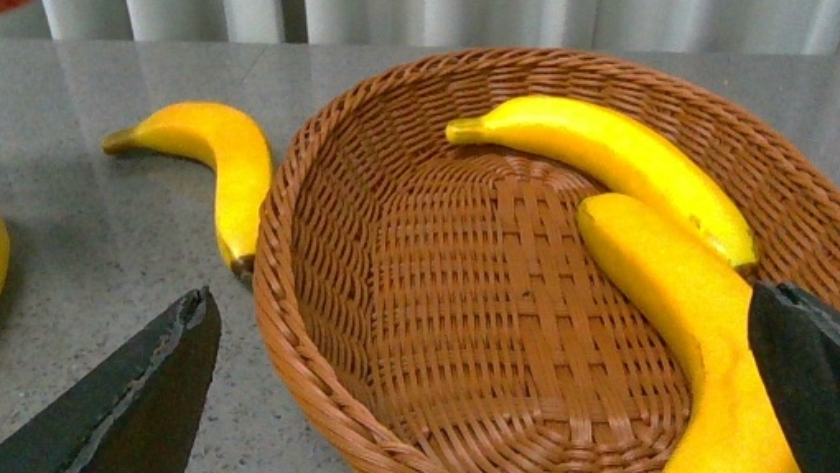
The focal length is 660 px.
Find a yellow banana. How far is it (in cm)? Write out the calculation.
Location: (595, 139)
Endpoints: (493, 109), (743, 218)
Size in the image = sqrt((743 - 493)^2 + (218 - 109)^2) = 273 px
Real size ≈ 15.9 cm
Distance from the camera = focal length * real size / size in the image = 660 * 15.9 / 273 = 38.4 cm
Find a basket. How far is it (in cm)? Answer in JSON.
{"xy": [445, 328], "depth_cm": 29.6}
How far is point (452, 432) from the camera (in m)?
0.248
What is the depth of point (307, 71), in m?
0.580
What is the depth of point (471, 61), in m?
0.428
